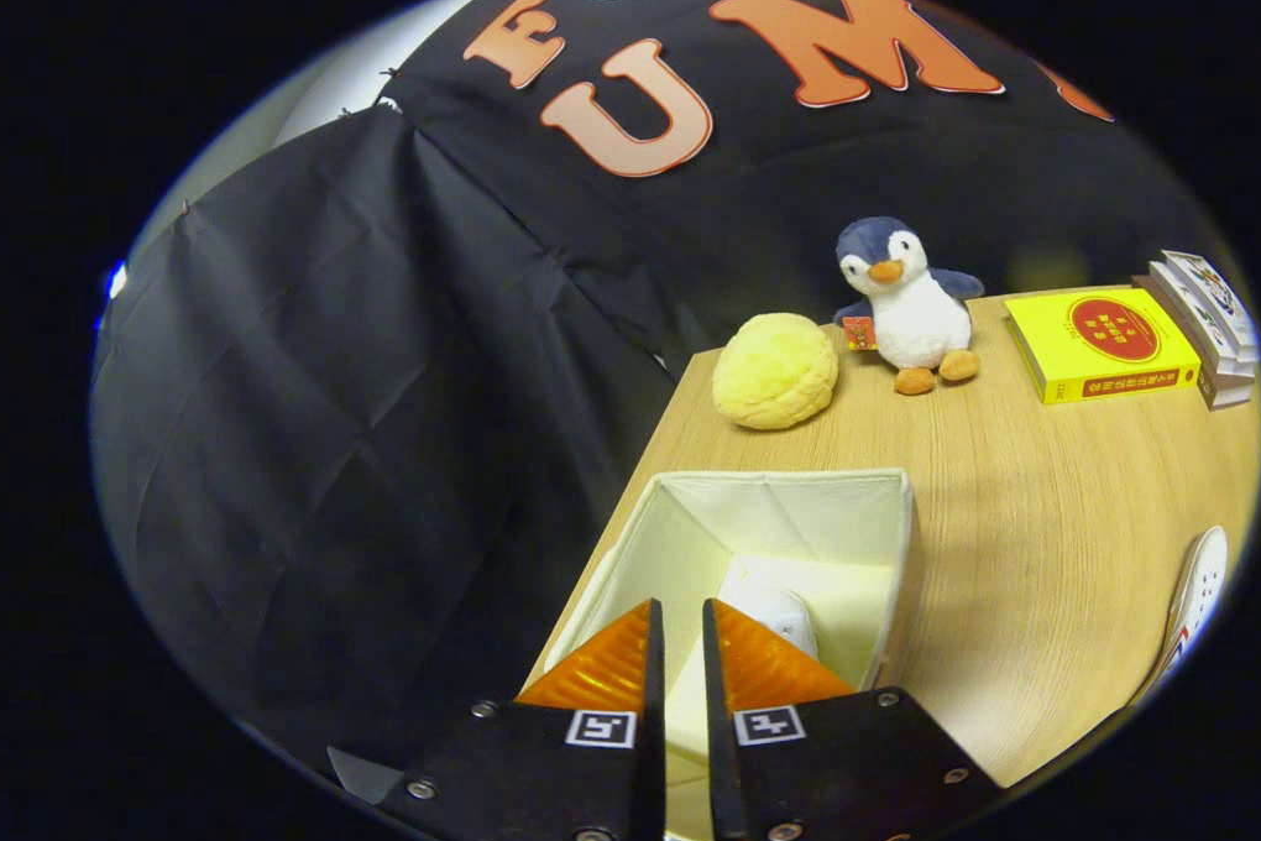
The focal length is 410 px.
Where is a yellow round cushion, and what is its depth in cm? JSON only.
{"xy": [774, 371], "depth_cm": 45.2}
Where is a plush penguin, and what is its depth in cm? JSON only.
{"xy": [906, 306], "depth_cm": 38.2}
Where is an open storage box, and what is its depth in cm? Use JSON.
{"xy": [848, 521], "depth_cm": 26.5}
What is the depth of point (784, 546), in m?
0.345
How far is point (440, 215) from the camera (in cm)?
70.5
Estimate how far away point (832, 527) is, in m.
0.282
